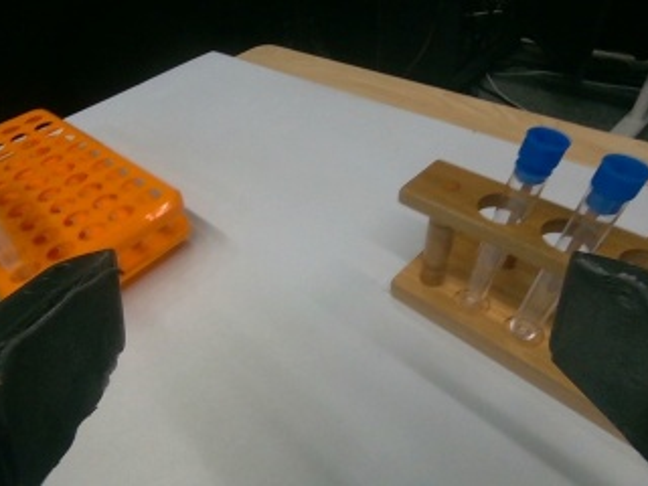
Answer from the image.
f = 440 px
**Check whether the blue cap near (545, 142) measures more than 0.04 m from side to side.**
No.

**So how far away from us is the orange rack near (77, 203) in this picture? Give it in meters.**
0.307 m.

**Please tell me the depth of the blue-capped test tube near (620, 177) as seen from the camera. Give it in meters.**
0.155 m.

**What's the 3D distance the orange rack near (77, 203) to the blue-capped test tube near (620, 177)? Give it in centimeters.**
30.7 cm.

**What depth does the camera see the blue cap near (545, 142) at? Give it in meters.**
0.169 m.

